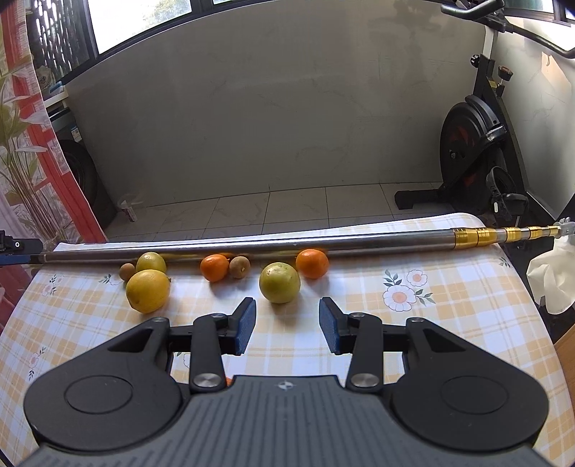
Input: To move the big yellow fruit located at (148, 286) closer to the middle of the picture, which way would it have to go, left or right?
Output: Right
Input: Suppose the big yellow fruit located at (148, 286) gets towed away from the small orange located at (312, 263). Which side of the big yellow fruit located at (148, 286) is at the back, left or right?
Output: Right
